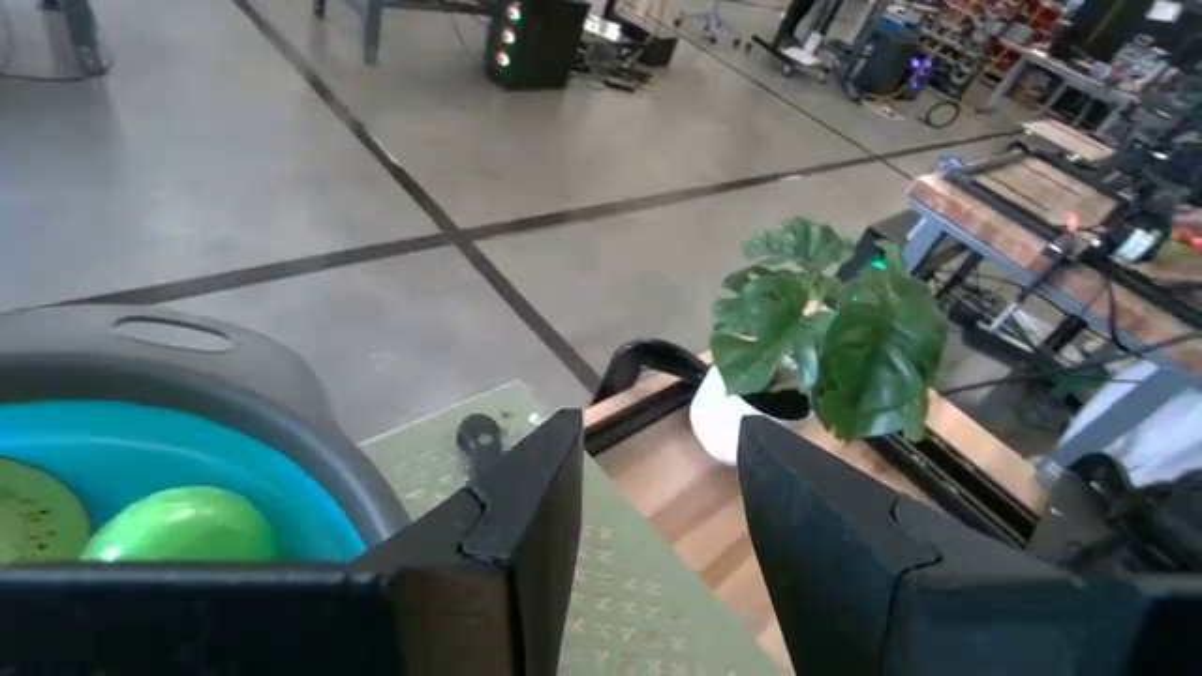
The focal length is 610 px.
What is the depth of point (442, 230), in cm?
223.5
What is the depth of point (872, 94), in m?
5.33
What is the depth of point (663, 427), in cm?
56.7
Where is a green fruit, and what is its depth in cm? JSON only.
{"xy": [194, 522], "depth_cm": 16.4}
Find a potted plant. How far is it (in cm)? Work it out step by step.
Location: (823, 344)
Edge pixels: (715, 329), (933, 379)
Apparent span = sqrt((933 - 715)**2 + (379 - 329)**2) = 224 px
Physical span ~ 15.0 cm
Distance = focal length * physical span / apparent span = 610 * 15.0 / 224 = 40.8 cm
